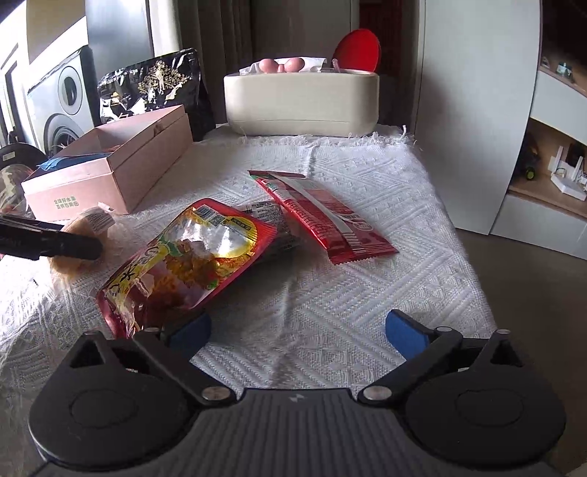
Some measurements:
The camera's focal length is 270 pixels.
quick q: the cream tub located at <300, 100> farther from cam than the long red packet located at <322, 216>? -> yes
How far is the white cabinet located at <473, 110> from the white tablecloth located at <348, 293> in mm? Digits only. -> 928
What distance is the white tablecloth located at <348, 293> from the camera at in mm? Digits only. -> 170
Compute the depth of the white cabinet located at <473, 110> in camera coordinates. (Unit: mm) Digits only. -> 704
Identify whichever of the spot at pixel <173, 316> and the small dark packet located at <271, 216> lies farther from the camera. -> small dark packet located at <271, 216>
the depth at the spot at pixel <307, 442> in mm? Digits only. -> 42
